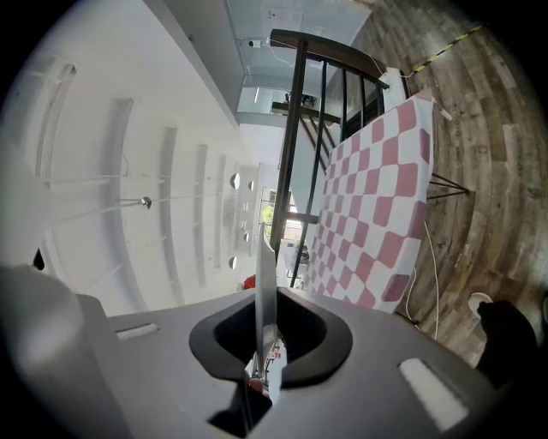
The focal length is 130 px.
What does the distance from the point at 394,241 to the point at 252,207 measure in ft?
19.593

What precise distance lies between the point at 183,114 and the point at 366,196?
3402mm

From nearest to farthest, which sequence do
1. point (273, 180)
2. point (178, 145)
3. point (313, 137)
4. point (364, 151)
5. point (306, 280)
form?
point (364, 151) → point (306, 280) → point (313, 137) → point (178, 145) → point (273, 180)

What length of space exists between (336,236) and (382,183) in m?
0.311

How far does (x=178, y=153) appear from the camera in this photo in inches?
105.66

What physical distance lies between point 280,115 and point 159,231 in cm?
434.7

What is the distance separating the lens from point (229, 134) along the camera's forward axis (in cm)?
296.0

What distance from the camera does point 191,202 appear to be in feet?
12.016

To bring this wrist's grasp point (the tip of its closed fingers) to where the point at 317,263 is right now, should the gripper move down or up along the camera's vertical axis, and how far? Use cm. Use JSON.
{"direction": "down", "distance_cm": 19.5}

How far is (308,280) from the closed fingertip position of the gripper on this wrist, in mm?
822

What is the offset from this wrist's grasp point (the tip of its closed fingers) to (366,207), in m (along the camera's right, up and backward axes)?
(0.319, 0.101, -0.286)

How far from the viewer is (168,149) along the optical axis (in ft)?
8.022

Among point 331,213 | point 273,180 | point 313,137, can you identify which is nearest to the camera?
point 331,213

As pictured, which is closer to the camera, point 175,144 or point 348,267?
point 348,267

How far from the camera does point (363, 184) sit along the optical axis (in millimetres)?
412

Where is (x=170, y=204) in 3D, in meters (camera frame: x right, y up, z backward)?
(-2.619, 0.439, -2.758)

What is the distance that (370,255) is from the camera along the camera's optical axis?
34.3cm

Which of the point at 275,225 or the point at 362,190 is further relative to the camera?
the point at 275,225

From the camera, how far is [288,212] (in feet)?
2.937

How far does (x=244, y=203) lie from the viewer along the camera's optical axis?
5927mm

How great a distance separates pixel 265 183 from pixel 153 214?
14.185 ft

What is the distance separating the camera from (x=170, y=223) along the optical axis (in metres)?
2.851

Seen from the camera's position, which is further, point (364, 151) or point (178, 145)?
point (178, 145)

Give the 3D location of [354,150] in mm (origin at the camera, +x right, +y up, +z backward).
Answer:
(341, 305, -464)

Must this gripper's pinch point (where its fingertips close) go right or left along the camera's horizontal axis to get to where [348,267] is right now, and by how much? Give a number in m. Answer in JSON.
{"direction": "right", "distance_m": 0.287}

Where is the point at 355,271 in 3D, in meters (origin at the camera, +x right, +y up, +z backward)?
(0.282, -0.173, -0.397)

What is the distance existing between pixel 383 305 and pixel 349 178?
482 millimetres
